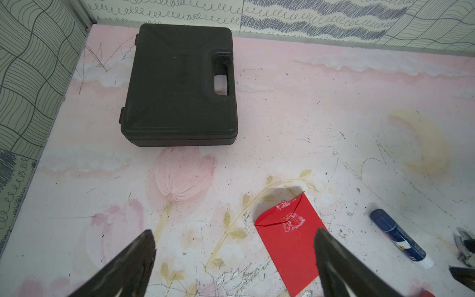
- how far left or right do the fingers have to go to be in line with the black moulded plastic case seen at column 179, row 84
- Close to 9.4 centimetres to the left.
- Vertically, in the gripper's view, how far is the black moulded plastic case from the jaws' center line?
- It's 4.4 centimetres up.
- Work out how far the black moulded plastic case is from the camera's viewpoint.
- Estimated at 29.0 centimetres.
